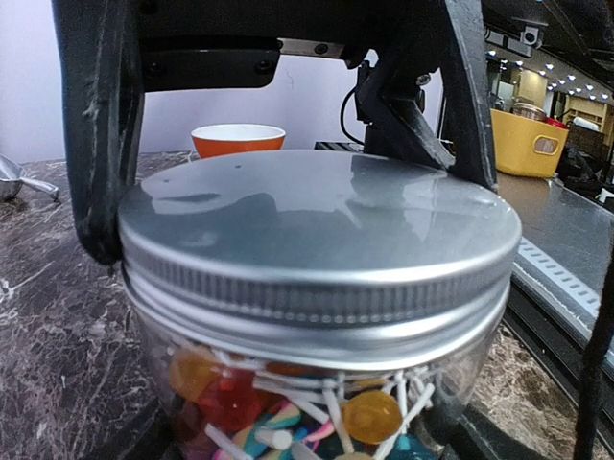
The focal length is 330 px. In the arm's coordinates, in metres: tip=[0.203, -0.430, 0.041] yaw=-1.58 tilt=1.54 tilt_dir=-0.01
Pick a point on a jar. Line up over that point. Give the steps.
Jar: pixel (317, 291)
Spot straight below the gripper: (306, 406)
Offset right in the image ≈ -0.004 m
Offset up in the image ≈ -0.028 m, after correcting for the viewing angle (in raw pixels, the point is above the landing spot)
Image right, in the arm's axes = (cos(yaw), sin(yaw)) = (cos(-1.58), sin(-1.58)) = (-0.009, -1.000)
Image up, in the arm's axes = (-sin(yaw), cos(yaw)) = (1.000, -0.009)
Move = offset right * image right + offset up * image up = -0.004 * (-0.009, -1.000) + (-0.028) * (1.000, -0.009) = (-0.028, 0.004) m
New position = tip + move = (0.203, -0.430) + (-0.028, 0.004) = (0.175, -0.426) m
Distance to move = sqrt((-0.028)^2 + 0.004^2) = 0.028 m
Lined up before the move (within 0.02 m)? 0.028 >= 0.02, so no
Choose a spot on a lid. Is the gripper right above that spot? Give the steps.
Lid: pixel (314, 258)
Spot straight below the gripper: (306, 406)
Offset right in the image ≈ -0.004 m
Offset up in the image ≈ -0.023 m, after correcting for the viewing angle (in raw pixels, the point is above the landing spot)
Image right, in the arm's axes = (cos(yaw), sin(yaw)) = (cos(-1.58), sin(-1.58)) = (-0.009, -1.000)
Image up, in the arm's axes = (-sin(yaw), cos(yaw)) = (1.000, -0.009)
Move = offset right * image right + offset up * image up = -0.004 * (-0.009, -1.000) + (-0.023) * (1.000, -0.009) = (-0.023, 0.004) m
New position = tip + move = (0.203, -0.430) + (-0.023, 0.004) = (0.180, -0.426) m
Distance to move = sqrt((-0.023)^2 + 0.004^2) = 0.023 m
Lined up (within 0.02 m)? 0.023 >= 0.02, so no
